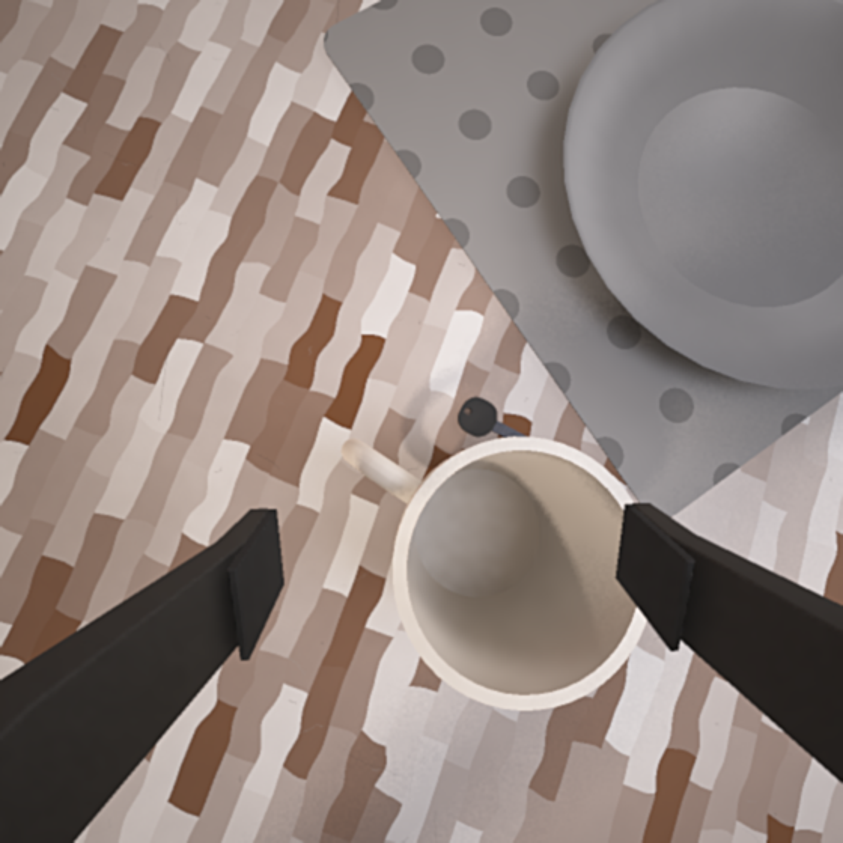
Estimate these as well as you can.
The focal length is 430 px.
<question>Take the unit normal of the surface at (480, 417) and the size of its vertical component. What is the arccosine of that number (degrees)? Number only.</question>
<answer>0</answer>
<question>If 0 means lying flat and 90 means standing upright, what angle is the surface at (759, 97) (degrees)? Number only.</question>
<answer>1</answer>
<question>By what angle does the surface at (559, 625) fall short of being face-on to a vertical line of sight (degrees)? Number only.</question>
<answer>87</answer>
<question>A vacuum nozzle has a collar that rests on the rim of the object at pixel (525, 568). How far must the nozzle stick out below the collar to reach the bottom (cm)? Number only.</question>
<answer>9</answer>
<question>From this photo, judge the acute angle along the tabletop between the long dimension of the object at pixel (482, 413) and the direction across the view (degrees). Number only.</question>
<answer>29</answer>
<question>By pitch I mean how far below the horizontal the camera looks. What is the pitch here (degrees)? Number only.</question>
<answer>83</answer>
